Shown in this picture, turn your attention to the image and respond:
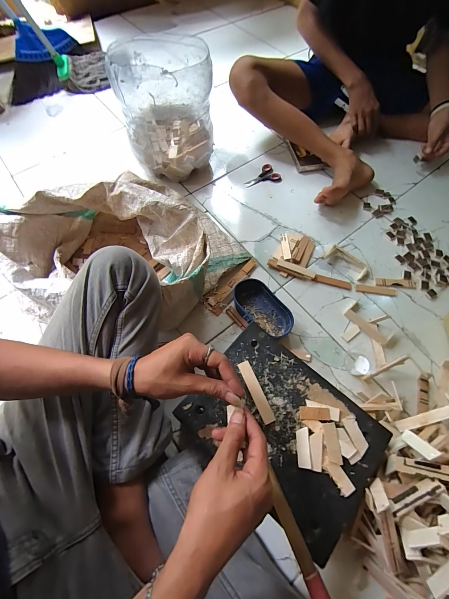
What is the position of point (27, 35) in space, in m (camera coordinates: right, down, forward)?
(-0.657, -0.879, 0.837)

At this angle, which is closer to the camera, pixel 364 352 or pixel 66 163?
pixel 364 352

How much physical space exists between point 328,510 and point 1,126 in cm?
137.1

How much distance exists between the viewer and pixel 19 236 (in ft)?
1.860

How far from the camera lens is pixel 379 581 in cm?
43.3

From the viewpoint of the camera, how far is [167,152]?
70.1 centimetres

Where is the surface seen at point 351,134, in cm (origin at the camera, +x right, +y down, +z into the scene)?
(39.2, -51.0, 78.3)

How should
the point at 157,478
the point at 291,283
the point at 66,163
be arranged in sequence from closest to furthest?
the point at 157,478
the point at 291,283
the point at 66,163

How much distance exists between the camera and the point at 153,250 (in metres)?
0.592

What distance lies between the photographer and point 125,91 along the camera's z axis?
21.78 inches

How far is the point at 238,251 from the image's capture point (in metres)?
0.672

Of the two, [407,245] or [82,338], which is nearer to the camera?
[82,338]

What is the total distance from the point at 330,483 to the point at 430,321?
1.495 ft

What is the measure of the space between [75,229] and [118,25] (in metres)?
1.013

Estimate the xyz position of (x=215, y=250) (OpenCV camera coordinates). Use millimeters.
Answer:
(-24, -128, 664)

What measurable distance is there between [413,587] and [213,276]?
60.7 cm

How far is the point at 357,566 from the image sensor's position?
432mm

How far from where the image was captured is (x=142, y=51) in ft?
2.273

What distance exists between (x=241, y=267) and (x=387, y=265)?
382mm

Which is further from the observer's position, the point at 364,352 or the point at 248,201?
the point at 248,201

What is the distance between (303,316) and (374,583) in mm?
459

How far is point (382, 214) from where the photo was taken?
0.743 m

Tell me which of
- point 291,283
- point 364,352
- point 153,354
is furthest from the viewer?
point 291,283
